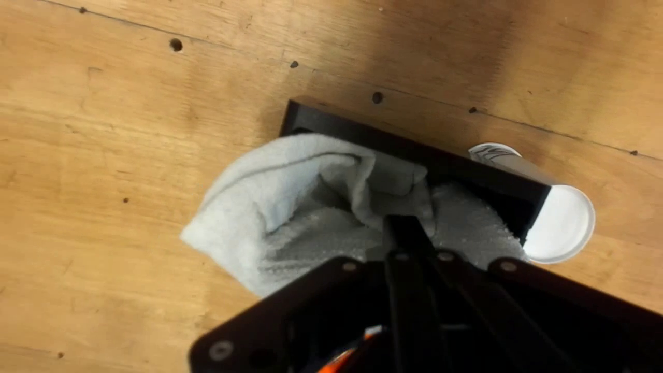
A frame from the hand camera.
am i right that pixel (467, 30) is further from camera than pixel (632, 235)
nope
Between pixel (593, 47) and pixel (264, 339), which is nearer the lens? Reply in plain English.
Between pixel (264, 339) and pixel (593, 47), the one that comes first in depth is pixel (264, 339).
Need depth of pixel (561, 163) from the camera. Give it in m. Reply in plain English.
Measured from the camera, pixel (561, 163) is 0.321 metres away.
Report the depth value at pixel (148, 219). Give it in m. Reply in plain English.
The distance between the lens and pixel (148, 219) is 0.323 metres.
